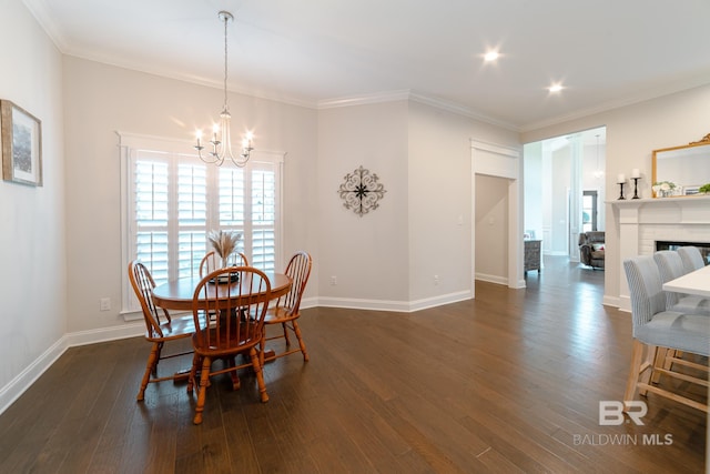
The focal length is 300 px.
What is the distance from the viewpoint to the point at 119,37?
275cm

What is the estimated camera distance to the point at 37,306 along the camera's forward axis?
2393 mm

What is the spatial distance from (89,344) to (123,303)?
17.8 inches

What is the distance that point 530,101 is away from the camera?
13.9ft

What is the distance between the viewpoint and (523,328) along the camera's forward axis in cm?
336

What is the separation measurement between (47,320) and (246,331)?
6.25 ft

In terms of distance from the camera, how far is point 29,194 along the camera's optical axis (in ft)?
7.56

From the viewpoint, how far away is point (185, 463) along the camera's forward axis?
149 cm

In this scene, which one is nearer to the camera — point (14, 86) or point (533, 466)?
point (533, 466)

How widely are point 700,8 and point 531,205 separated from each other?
753 cm

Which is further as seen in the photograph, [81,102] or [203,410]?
[81,102]

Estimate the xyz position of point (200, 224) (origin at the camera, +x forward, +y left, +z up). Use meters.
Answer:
(3.48, 1.79, 0.14)

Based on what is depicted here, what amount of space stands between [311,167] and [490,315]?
3.09 meters

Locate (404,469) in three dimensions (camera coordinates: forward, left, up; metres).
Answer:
(1.45, -0.24, -1.12)

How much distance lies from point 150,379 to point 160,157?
2250 millimetres

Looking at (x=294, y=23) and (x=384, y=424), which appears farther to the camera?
(x=294, y=23)

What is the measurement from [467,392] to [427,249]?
232 cm

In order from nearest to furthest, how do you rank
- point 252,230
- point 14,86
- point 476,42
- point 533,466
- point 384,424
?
point 533,466 → point 384,424 → point 14,86 → point 476,42 → point 252,230

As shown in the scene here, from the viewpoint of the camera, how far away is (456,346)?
2891 millimetres

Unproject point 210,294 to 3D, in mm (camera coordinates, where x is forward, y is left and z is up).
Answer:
(2178, 1047, -417)

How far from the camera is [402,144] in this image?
400cm

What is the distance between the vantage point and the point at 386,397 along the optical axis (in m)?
2.04

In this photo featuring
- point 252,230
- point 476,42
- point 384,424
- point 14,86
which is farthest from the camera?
point 252,230
